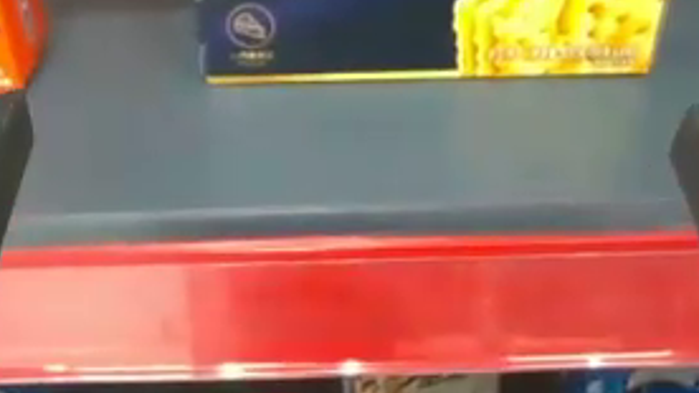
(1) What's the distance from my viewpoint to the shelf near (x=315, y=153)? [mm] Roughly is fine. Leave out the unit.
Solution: 266
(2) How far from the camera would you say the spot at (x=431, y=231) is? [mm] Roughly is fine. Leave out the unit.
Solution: 247
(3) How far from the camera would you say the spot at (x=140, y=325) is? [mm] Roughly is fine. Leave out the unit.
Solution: 243
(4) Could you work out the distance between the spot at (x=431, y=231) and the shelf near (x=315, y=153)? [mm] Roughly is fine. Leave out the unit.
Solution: 47
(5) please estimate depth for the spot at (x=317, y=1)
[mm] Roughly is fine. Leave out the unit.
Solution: 275
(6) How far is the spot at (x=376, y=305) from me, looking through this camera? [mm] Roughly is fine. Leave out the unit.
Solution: 246
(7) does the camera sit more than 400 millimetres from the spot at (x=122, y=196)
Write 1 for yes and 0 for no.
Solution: 0
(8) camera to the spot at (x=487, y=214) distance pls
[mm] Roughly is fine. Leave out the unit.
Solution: 247
